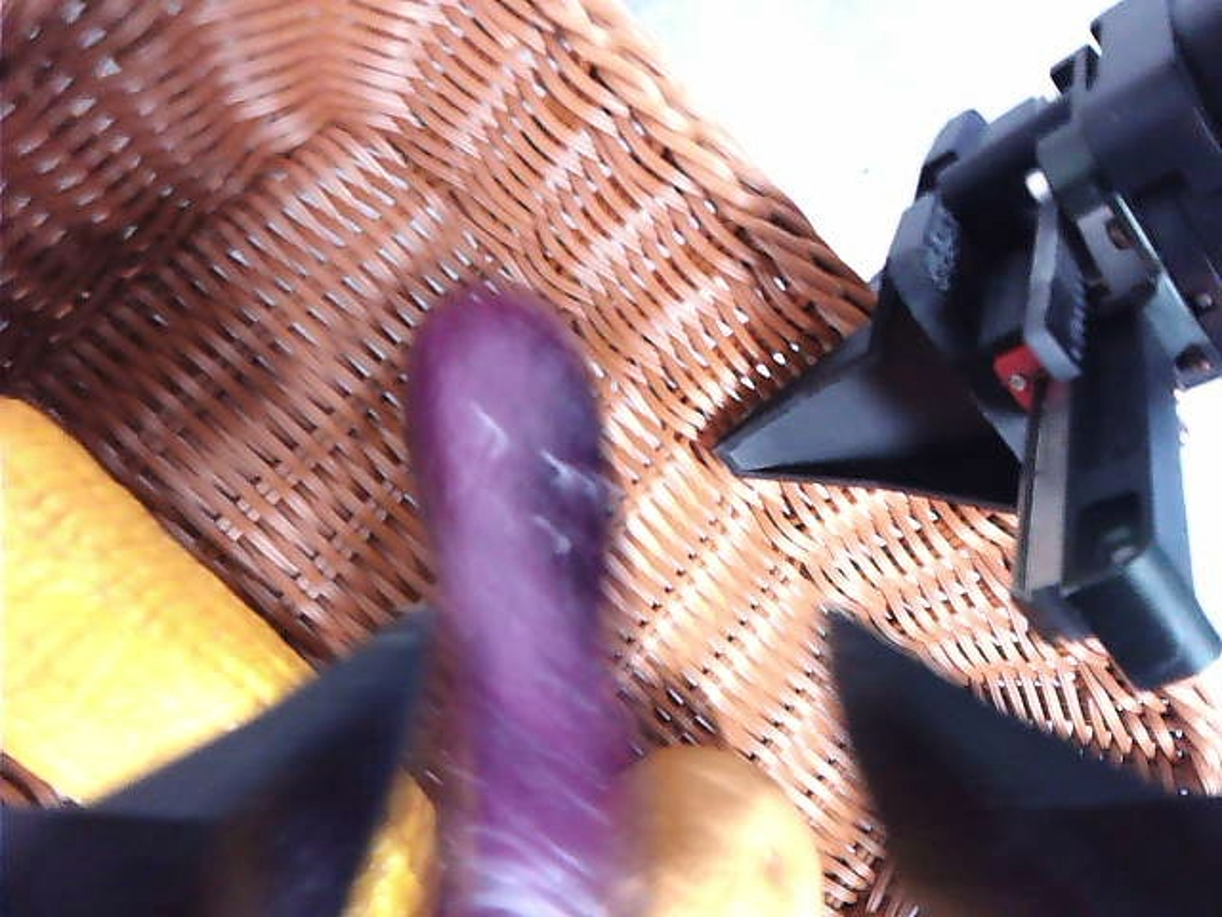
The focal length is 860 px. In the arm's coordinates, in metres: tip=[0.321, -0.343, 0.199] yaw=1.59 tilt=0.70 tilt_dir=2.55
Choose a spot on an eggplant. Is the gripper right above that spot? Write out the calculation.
Eggplant: pixel (510, 572)
Spot straight below the gripper: (622, 634)
Gap right in the image: about -0.018 m
Gap up in the image: about 0.008 m
Image right, in the arm's axes = (cos(yaw), sin(yaw)) = (cos(1.59), sin(1.59)) = (-0.019, 1.000)
Image up, in the arm's axes = (-sin(yaw), cos(yaw)) = (-1.000, -0.019)
Move = gap right * image right + gap up * image up = -0.018 * (-0.019, 1.000) + 0.008 * (-1.000, -0.019) = (-0.008, -0.018) m
Goal = tip + move = (0.321, -0.343) + (-0.008, -0.018) = (0.313, -0.361) m
Length of the move = sqrt((-0.008)^2 + (-0.018)^2) = 0.01970 m
Lined up (within 0.02 m)? 0.01970 < 0.02, so yes
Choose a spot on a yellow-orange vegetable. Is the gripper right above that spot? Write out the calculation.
Yellow-orange vegetable: pixel (115, 631)
Spot straight below the gripper: (622, 634)
Gap right in the image: about -0.073 m
Gap up in the image: about 0.001 m
Image right, in the arm's axes = (cos(yaw), sin(yaw)) = (cos(1.59), sin(1.59)) = (-0.019, 1.000)
Image up, in the arm's axes = (-sin(yaw), cos(yaw)) = (-1.000, -0.019)
Move = gap right * image right + gap up * image up = -0.073 * (-0.019, 1.000) + 0.001 * (-1.000, -0.019) = (0.000, -0.073) m
Goal = tip + move = (0.321, -0.343) + (0.000, -0.073) = (0.321, -0.416) m
Length of the move = sqrt(0.000^2 + (-0.073)^2) = 0.073 m
Lined up (within 0.02 m)? 0.073 >= 0.02, so no
